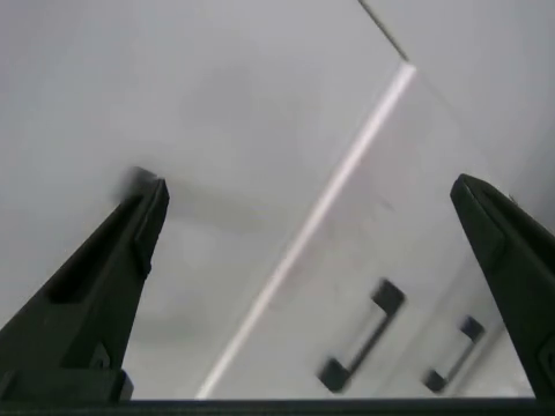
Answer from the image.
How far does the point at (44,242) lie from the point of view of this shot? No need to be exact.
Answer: 0.18 metres
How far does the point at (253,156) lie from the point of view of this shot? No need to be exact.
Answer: 0.21 metres
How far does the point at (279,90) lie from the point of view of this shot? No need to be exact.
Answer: 0.21 metres
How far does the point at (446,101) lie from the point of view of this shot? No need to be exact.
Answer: 0.27 metres
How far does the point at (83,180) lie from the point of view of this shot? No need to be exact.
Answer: 0.18 metres
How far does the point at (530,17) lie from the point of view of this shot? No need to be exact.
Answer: 0.28 metres
